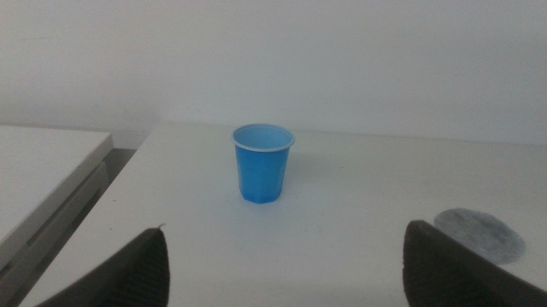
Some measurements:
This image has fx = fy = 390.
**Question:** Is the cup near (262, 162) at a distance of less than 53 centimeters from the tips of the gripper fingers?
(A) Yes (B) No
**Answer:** A

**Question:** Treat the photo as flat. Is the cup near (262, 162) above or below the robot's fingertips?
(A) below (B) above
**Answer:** B

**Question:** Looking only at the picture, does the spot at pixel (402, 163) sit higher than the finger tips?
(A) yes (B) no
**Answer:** A

